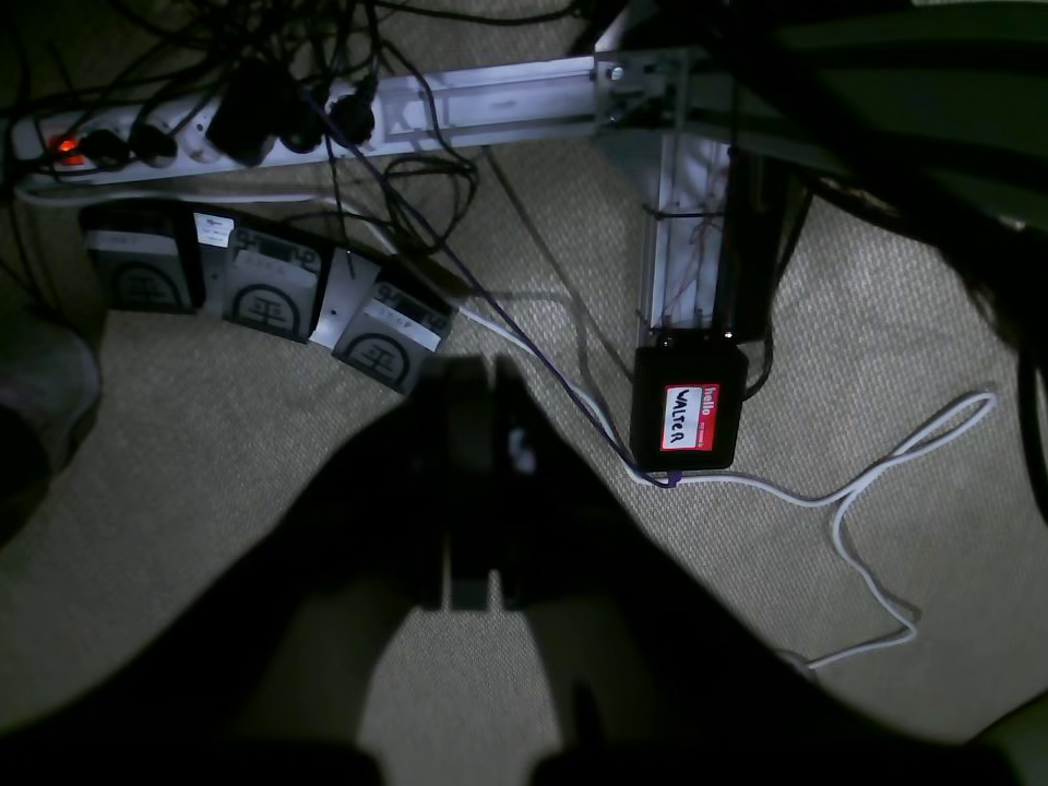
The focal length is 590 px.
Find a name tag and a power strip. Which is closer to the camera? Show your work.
Name tag: at (689, 419), depth ~ 56.1 cm
Power strip: at (188, 142), depth ~ 45.8 cm
Depths: 45.8 < 56.1
Answer: power strip
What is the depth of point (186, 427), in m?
0.69
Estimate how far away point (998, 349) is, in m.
0.62
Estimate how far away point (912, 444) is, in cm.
68.3
